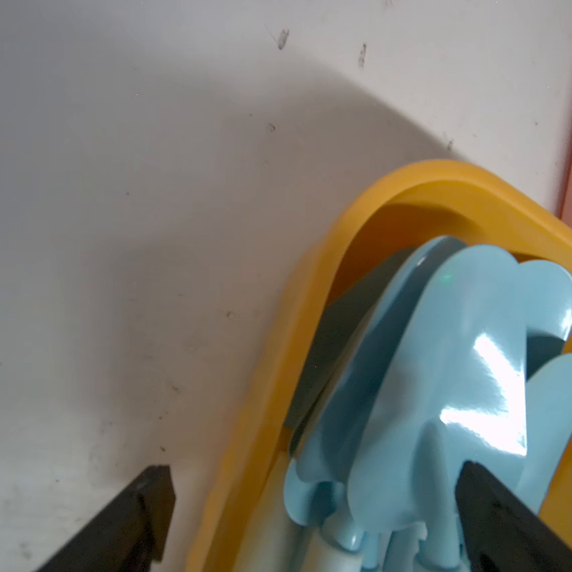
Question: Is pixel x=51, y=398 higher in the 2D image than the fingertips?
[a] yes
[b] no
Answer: a

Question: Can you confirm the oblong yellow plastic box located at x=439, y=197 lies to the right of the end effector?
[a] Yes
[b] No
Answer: a

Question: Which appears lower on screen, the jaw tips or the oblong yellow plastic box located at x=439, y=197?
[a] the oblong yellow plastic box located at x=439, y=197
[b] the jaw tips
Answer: b

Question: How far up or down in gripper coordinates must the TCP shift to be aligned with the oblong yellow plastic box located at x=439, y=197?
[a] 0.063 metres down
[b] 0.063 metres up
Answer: b

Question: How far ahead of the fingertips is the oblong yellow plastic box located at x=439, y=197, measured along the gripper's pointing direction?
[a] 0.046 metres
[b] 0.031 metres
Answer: a

